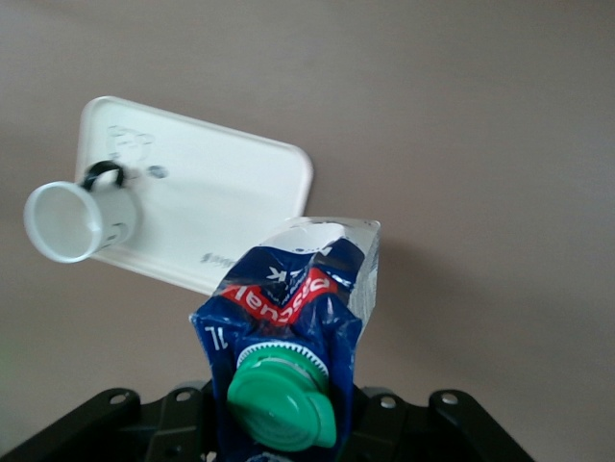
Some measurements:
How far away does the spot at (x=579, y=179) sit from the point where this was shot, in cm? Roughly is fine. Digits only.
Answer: 42
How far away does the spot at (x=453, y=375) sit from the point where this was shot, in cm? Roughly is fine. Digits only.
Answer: 49
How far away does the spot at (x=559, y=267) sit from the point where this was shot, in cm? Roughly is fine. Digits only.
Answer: 44
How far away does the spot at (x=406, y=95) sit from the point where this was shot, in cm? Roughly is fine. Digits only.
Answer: 43
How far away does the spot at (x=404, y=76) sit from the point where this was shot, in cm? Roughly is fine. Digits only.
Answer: 42
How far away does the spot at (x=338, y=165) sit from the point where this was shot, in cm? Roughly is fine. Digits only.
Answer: 45
